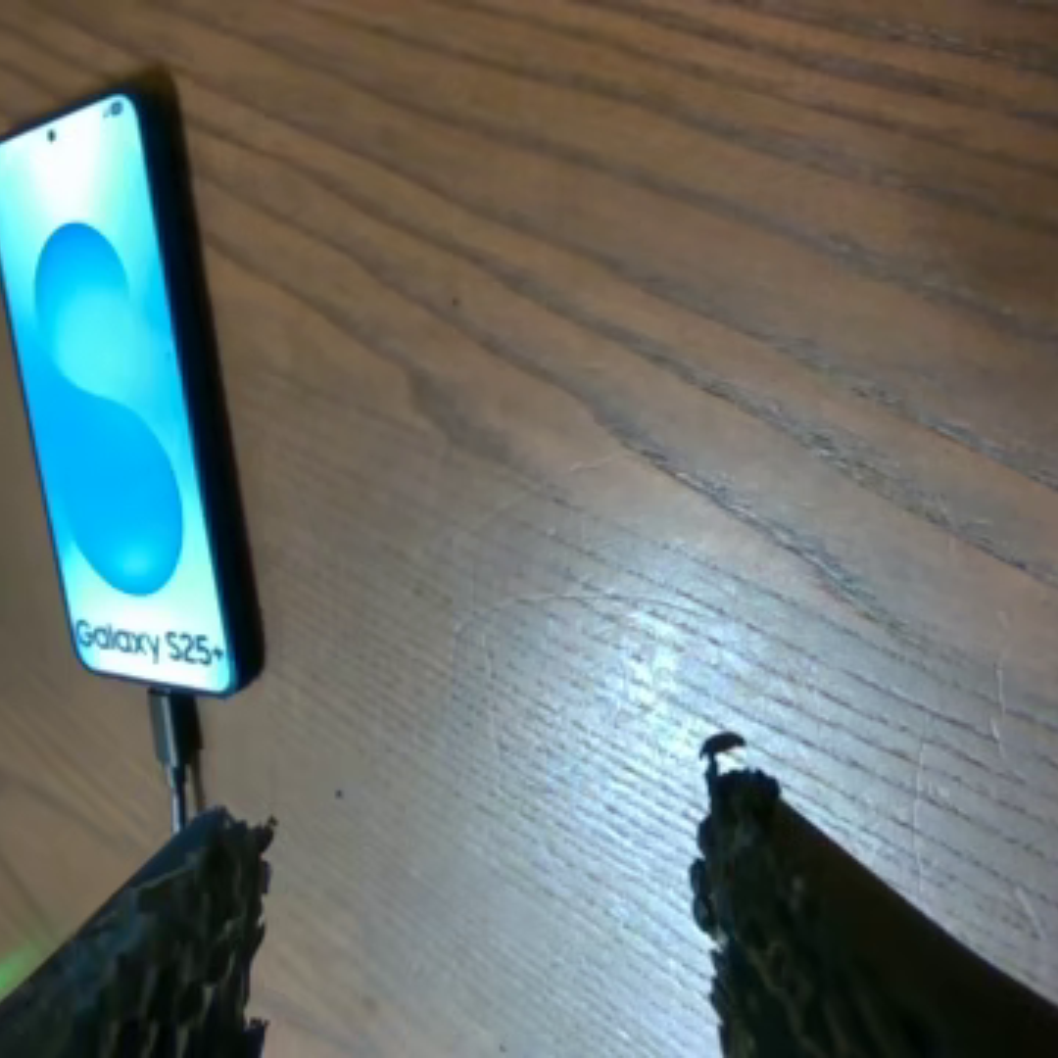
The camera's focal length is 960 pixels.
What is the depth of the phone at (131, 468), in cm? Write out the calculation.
Real size ≈ 15.4 cm
Edges: (74, 107), (166, 685)
Size in pixels = √((166 − 74)² + (685 − 107)²) = 585 px
Depth = focal length × real size / size in pixels = 960 × 15.4 / 585 = 25.3 cm
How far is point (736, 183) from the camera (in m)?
0.163
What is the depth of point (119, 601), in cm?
27.4
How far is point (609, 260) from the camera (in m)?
0.179
